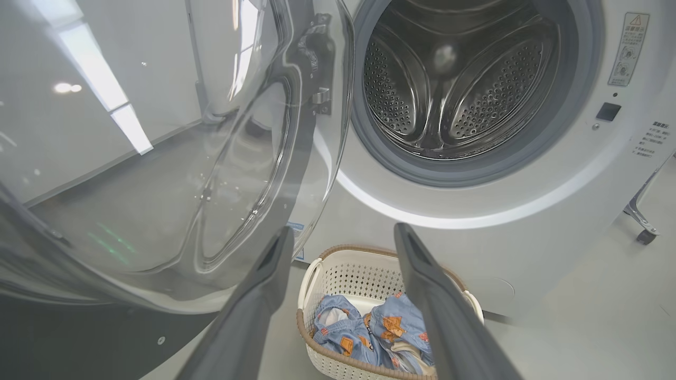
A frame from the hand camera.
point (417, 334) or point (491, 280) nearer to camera Point (417, 334).
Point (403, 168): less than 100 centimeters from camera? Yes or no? Yes.
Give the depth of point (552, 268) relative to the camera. 44.7 centimeters.
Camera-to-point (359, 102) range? 40.0 centimeters.
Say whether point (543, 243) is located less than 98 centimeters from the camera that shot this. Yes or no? Yes.
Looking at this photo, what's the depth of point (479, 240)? 45.5 centimeters.
